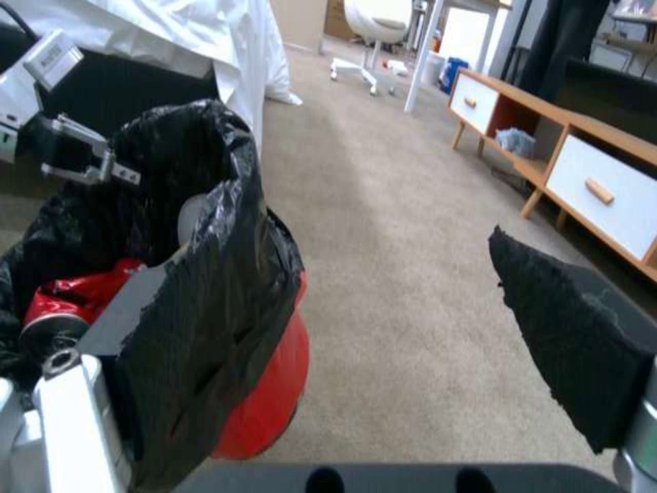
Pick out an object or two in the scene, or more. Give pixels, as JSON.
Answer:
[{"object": "wrapper", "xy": [101, 290]}, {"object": "bin", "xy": [171, 226]}]

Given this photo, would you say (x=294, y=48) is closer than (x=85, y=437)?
No

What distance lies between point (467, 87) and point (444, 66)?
84.37 inches

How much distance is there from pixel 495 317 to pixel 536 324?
3.184ft

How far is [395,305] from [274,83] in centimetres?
143.7

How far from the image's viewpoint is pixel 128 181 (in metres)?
0.365

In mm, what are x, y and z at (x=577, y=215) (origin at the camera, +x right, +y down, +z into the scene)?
(972, -98, 1299)

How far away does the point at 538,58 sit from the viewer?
7.082 feet

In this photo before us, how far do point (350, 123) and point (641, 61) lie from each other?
2286 mm

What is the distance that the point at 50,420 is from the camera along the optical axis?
0.194 feet

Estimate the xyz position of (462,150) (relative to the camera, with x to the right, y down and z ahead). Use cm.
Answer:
(88.1, -48.7, 219.8)

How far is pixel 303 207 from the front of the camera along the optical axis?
1.147m

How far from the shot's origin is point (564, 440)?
703 mm

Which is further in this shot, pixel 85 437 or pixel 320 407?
pixel 320 407

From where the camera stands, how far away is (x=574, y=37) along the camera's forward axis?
201.9cm

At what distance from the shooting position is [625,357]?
70mm

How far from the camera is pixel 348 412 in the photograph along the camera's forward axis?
633 millimetres

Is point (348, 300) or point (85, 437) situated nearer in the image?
point (85, 437)
